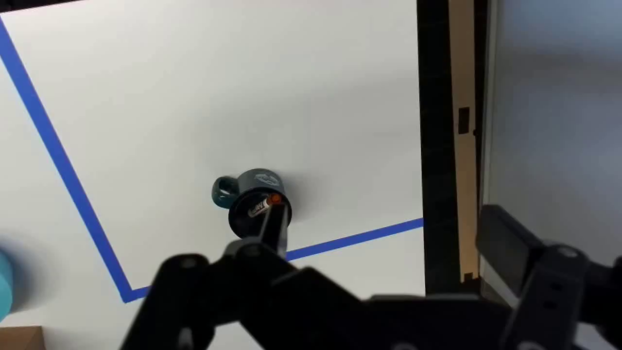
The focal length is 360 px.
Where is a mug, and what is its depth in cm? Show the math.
Position in the image: (245, 195)
Edge pixels: (229, 209), (284, 190)
Size in the image = √((284 - 229)² + (209 - 190)²) = 58 px
True size ≈ 9.5 cm
Distance = focal length × true size / size in the image = 360 × 9.5 / 58 = 59.0 cm
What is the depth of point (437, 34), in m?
1.404
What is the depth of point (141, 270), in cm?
68.8
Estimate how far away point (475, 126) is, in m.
1.600
